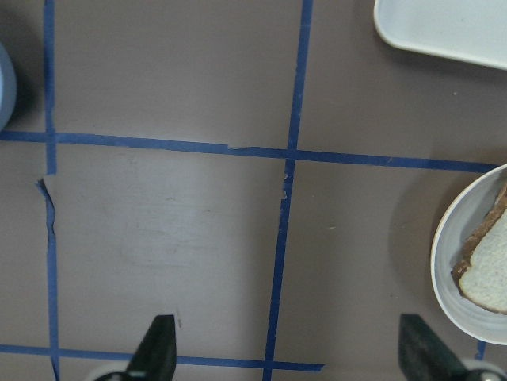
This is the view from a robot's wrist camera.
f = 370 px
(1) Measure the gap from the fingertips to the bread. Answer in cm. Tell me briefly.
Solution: Around 29.6 centimeters to the bread.
